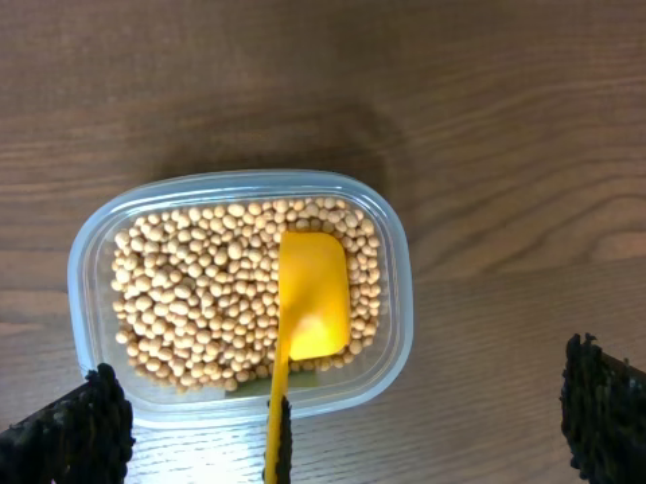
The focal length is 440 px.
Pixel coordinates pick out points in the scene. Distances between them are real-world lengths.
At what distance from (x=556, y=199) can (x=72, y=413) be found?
0.31 metres

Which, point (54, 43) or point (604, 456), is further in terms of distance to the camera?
point (54, 43)

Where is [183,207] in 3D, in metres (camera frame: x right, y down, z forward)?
(-0.070, -0.017, 0.220)

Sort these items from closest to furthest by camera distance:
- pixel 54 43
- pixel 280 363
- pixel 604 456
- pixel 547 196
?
pixel 604 456 → pixel 280 363 → pixel 54 43 → pixel 547 196

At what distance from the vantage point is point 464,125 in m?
0.29

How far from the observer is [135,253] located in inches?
8.65

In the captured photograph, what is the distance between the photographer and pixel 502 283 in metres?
0.30

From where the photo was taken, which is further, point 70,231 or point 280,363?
point 70,231

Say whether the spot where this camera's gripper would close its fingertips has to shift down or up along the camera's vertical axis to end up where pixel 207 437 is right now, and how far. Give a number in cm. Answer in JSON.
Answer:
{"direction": "down", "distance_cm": 9.6}

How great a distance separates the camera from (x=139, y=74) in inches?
10.52

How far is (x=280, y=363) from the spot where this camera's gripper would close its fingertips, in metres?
0.10

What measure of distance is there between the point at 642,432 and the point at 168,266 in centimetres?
19.9

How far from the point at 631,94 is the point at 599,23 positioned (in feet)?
0.18

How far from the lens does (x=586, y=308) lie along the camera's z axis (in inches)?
12.14

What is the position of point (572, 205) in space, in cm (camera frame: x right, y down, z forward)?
(17.5, -2.6, 30.1)

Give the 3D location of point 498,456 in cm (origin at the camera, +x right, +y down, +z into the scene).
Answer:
(12.6, 15.5, 31.1)

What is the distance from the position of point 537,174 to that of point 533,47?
0.279ft

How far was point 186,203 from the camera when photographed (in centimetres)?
21.4

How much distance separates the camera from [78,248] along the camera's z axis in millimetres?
202

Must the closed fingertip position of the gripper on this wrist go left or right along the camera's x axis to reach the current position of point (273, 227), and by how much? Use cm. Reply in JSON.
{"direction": "left", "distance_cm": 2.6}

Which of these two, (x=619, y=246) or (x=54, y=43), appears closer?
(x=54, y=43)

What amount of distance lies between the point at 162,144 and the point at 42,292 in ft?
0.39

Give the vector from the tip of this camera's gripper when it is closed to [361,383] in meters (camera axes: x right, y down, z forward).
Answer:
(0.018, 0.038, 0.127)

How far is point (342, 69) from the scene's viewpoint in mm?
279

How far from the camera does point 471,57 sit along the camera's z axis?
28.6cm

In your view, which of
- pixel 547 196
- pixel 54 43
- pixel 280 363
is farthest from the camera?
pixel 547 196

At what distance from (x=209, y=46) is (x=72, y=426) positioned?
248mm
